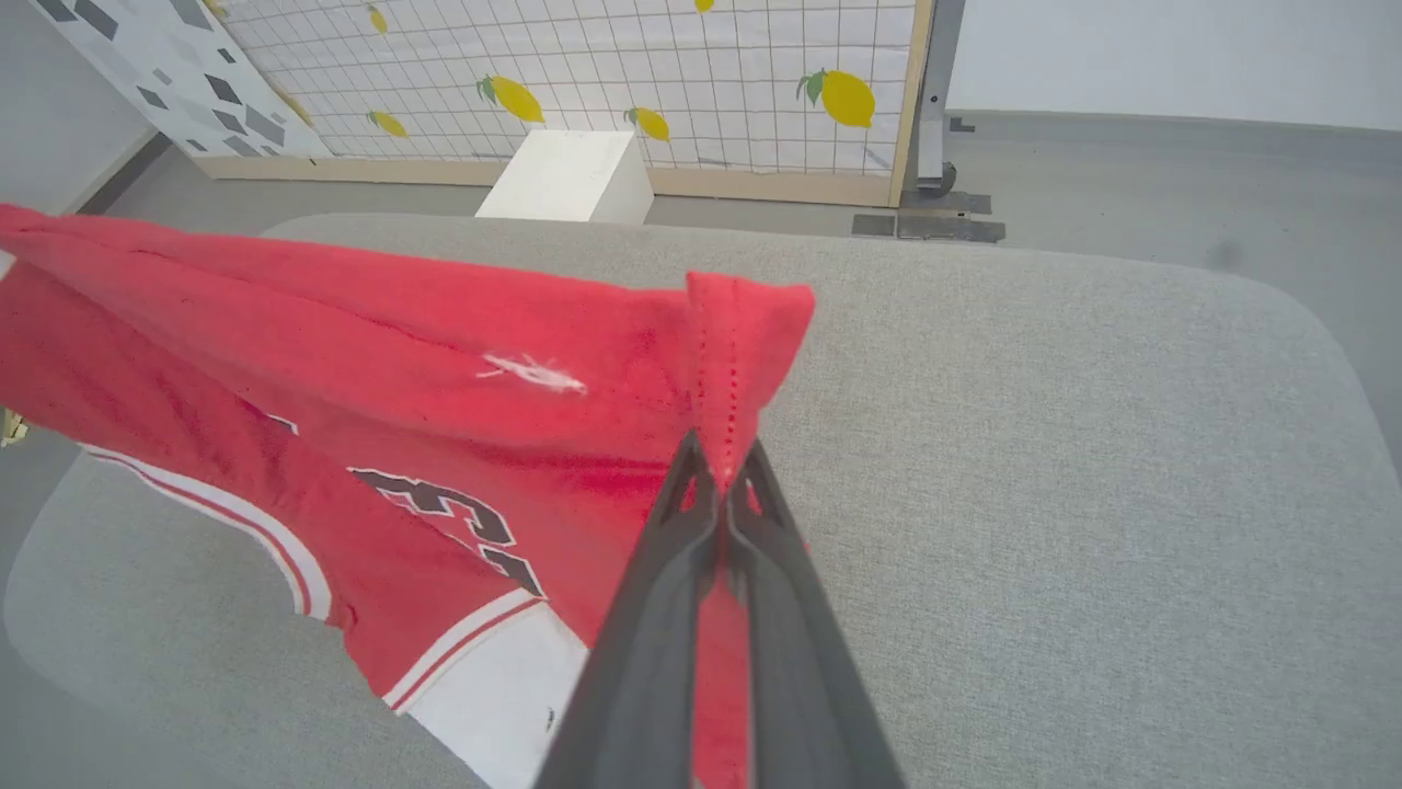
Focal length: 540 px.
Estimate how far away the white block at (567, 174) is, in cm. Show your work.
Physical size ≈ 26.3 cm
Edge pixels: (503, 172), (647, 178)
Apparent size = √((647 − 503)² + (178 − 172)²) = 144 px
Distance = focal length × physical size / apparent size = 540 × 26.3 / 144 = 98.6 cm
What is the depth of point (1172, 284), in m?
0.402
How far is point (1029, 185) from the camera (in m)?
0.909
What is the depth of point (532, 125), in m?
1.018
